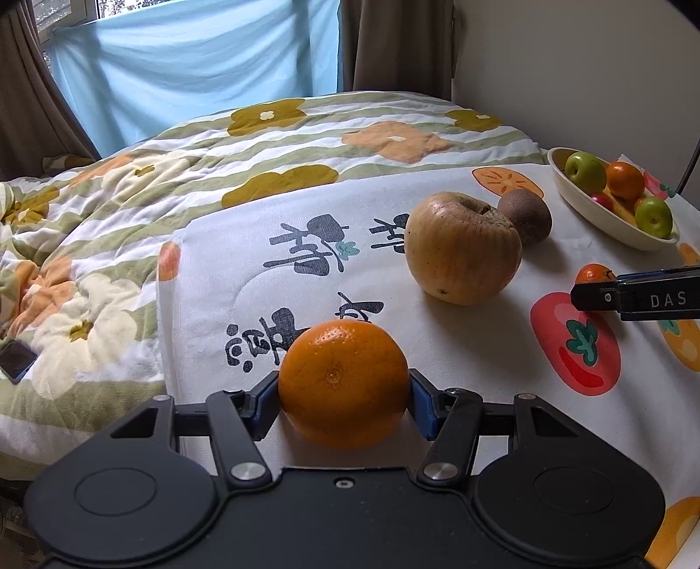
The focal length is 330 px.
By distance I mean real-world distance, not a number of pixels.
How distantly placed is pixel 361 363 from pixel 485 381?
9.2cm

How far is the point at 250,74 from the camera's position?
3.823ft

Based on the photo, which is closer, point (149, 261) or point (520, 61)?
point (149, 261)

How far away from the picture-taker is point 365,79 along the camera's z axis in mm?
1235

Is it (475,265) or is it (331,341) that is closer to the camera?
(331,341)

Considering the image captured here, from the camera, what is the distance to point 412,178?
0.319 m

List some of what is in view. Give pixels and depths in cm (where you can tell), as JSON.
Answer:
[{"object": "large orange", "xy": [344, 383], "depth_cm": 12.0}, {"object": "flowered quilt", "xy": [131, 210], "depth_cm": 66.0}, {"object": "dark phone", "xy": [15, 360]}]

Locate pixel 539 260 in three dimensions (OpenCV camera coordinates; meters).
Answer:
(0.163, -0.036, 0.237)

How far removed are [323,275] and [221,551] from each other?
19.6 centimetres

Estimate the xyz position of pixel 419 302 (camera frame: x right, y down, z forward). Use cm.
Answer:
(4.9, -0.1, 21.0)

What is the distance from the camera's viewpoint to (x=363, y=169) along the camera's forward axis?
0.691 meters

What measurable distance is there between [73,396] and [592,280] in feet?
2.039

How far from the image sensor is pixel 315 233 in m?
0.256

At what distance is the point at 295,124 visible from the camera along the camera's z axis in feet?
2.981

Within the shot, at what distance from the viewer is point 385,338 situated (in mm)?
132

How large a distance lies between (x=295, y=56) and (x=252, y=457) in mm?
1638

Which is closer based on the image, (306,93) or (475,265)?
(475,265)

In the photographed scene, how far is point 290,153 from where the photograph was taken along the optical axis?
0.743 metres
